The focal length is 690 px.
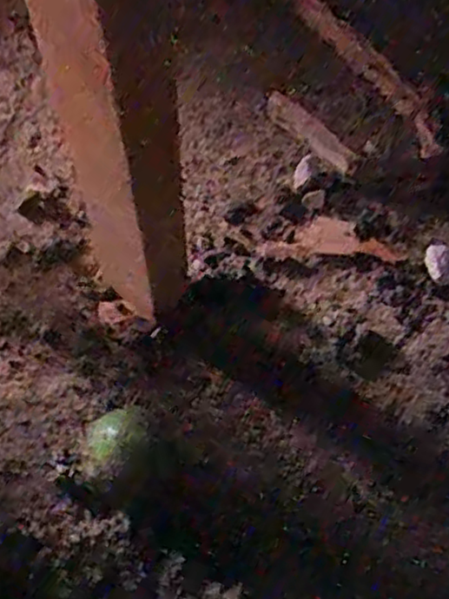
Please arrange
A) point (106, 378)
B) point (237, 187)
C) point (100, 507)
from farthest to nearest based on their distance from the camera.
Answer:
point (237, 187) > point (106, 378) > point (100, 507)

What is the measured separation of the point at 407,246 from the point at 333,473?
0.179 m

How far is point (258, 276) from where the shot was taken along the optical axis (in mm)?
520

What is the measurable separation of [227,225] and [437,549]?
0.278 m

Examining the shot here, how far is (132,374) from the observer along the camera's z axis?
0.485 metres

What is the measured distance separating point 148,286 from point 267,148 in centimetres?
15.3

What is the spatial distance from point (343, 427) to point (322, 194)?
0.184 metres

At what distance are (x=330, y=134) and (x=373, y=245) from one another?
0.096 metres

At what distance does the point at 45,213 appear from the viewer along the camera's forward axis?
543mm

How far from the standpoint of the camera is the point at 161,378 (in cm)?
48.6

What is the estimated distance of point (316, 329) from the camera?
0.504 meters

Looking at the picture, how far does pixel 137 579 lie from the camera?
406mm

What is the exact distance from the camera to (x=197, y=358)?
49.6 cm

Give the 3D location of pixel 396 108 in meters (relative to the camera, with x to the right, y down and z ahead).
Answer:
(0.132, -0.146, 0.554)

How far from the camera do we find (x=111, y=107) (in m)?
0.592

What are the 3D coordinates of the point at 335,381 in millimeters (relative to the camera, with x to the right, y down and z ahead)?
(80, 59, 491)

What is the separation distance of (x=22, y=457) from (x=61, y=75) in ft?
1.065

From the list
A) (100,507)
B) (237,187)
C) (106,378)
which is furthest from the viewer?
(237,187)

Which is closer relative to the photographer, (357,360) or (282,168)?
(357,360)

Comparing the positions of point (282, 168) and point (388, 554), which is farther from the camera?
point (282, 168)

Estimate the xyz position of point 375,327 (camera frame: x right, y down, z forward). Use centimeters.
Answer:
(10.9, 2.1, 50.1)

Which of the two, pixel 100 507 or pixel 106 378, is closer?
pixel 100 507

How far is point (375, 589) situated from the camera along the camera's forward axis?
0.422 metres
